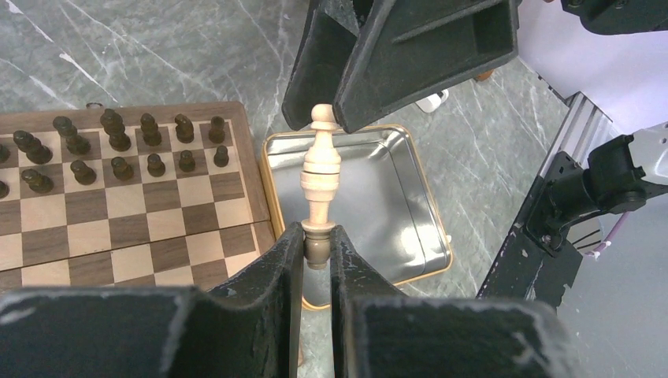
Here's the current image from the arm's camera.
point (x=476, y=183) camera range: 50 cm
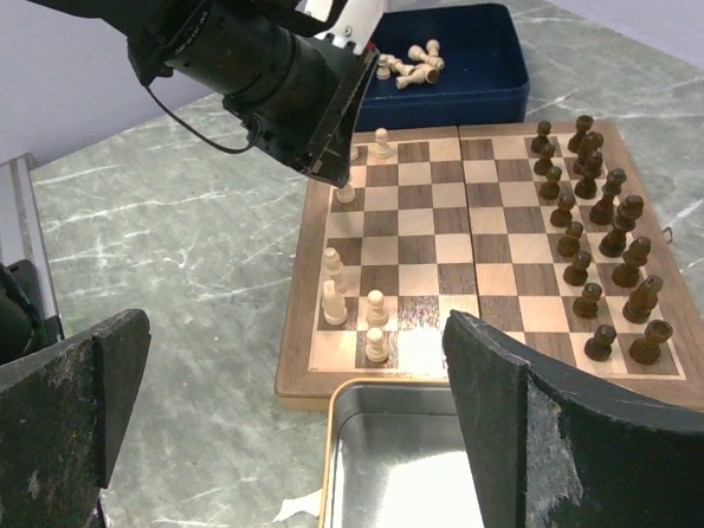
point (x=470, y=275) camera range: 40 cm
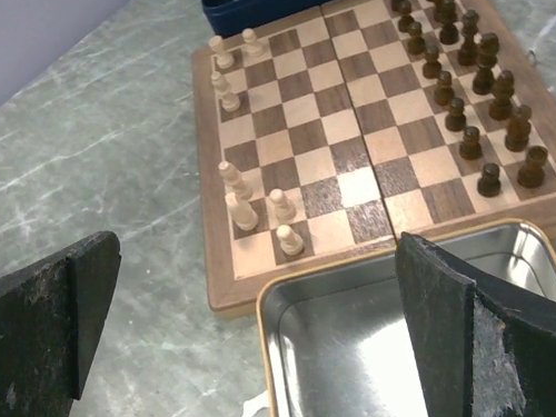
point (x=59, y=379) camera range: 11 cm
